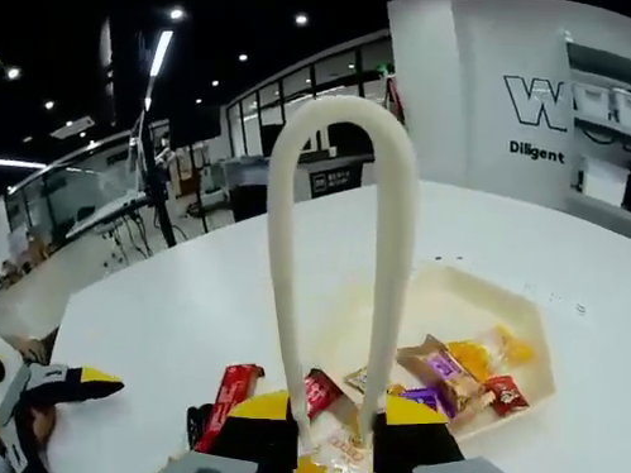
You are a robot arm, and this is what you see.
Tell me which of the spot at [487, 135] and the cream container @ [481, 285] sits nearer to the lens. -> The cream container @ [481, 285].
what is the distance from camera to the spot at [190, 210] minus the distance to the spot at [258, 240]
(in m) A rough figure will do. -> 3.5 m.
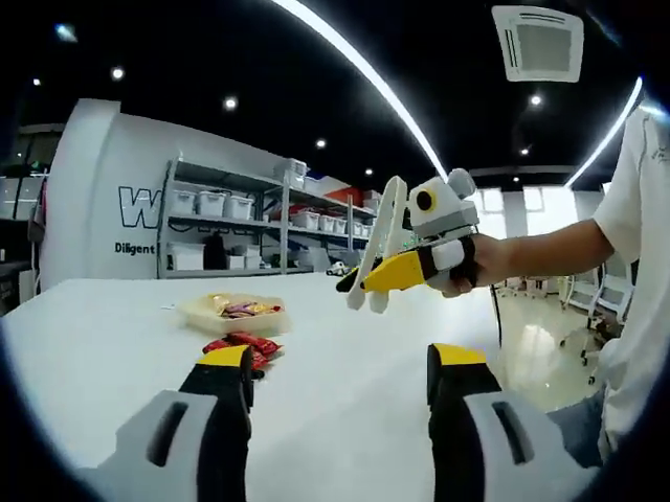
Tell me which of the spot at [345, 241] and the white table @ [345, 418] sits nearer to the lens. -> The white table @ [345, 418].
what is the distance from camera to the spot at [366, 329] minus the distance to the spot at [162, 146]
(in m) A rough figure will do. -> -1.5 m.
